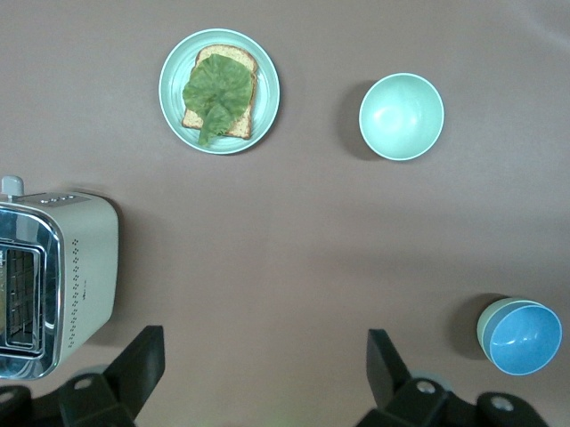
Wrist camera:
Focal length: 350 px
Q: Tell me the distance from the viewpoint to the green bowl @ (485, 327). Tell me briefly.
A: It's about 606 mm away.
Q: I want to know how far the surface at (207, 407) is from the green bowl @ (485, 327). Tell me briefly.
A: Roughly 550 mm in a straight line.
Q: Estimate how far from the lens the surface at (253, 256) is. Tell me briefly.
A: It's roughly 638 mm from the lens.
Q: Looking at this photo, what's the depth of the surface at (457, 391)? Tell me briefly.
A: Depth: 683 mm.
Q: Report the depth value at the surface at (187, 99). Tell me briefly.
A: Close to 561 mm.
